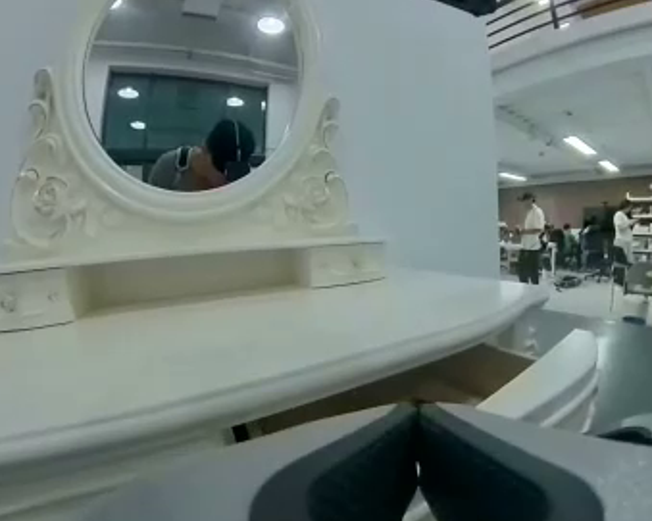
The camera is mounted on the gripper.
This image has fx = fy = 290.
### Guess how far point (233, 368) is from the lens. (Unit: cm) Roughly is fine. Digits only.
23

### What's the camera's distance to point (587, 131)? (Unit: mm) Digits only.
3350

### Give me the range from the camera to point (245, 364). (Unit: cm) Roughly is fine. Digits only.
24

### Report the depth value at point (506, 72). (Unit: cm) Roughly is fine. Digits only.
262

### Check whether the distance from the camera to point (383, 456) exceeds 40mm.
Yes.

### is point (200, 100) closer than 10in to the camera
No.

